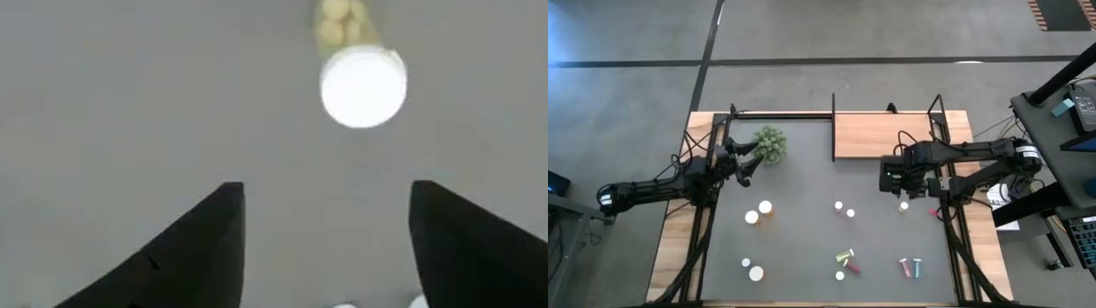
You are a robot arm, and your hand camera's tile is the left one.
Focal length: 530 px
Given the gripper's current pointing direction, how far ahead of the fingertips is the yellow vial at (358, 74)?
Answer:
57 mm
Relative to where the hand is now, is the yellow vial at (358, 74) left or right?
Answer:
Right
